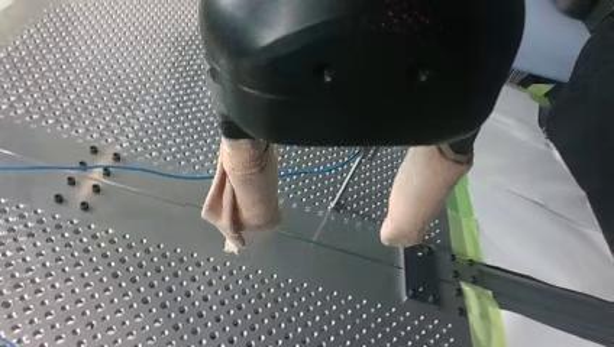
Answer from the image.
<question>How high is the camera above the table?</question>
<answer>18.0 inches.</answer>
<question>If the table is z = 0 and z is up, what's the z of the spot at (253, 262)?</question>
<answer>0.0 inches.</answer>
